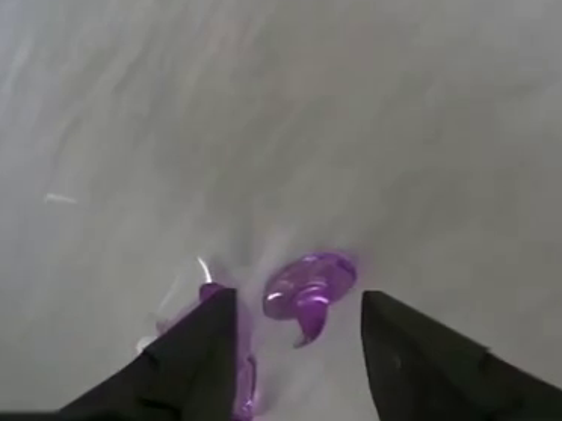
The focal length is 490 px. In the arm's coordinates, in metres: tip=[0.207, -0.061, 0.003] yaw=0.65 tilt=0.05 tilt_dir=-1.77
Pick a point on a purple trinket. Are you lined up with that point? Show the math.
Purple trinket: pixel (307, 288)
Spot straight below the gripper: (299, 288)
Gap right in the image ≈ 0.002 m
Gap up in the image ≈ 0.000 m
Image right, in the arm's axes = (cos(yaw), sin(yaw)) = (cos(0.65), sin(0.65)) = (0.796, 0.605)
Image up, in the arm's axes = (-sin(yaw), cos(yaw)) = (-0.605, 0.796)
Move = gap right × image right + gap up × image up = 0.002 × (0.796, 0.605) + 0.000 × (-0.605, 0.796) = (0.002, 0.001) m
Goal = tip + move = (0.207, -0.061) + (0.002, 0.001) = (0.209, -0.060) m
Length of the move = √(0.002² + 0.001²) = 0.002 m
Lined up (within 0.02 m)? 0.002 < 0.02, so yes
